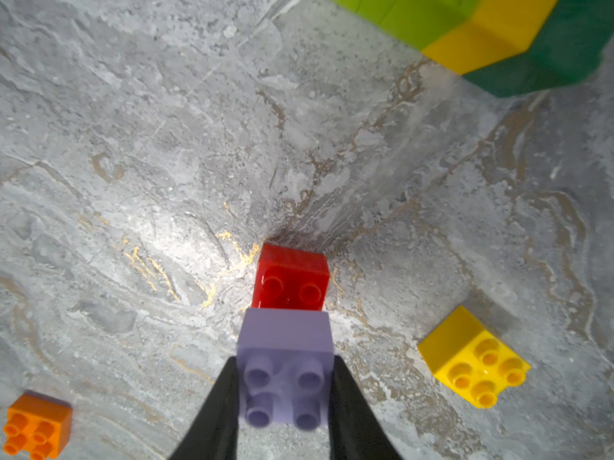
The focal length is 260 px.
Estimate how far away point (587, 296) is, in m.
0.13
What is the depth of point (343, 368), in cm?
8.4
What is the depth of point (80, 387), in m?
0.16
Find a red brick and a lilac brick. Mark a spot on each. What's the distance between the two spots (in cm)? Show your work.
Red brick: pixel (291, 275), depth ≈ 10.6 cm
Lilac brick: pixel (285, 349), depth ≈ 8.0 cm
Offset in the image plane ≈ 1.7 cm
Depth offset = 10.6 - 8.0 = 2.6 cm
Straight-line distance = √(offset in the image plane² + depth offset²) = √(1.7² + 2.6²) = 3.1 cm
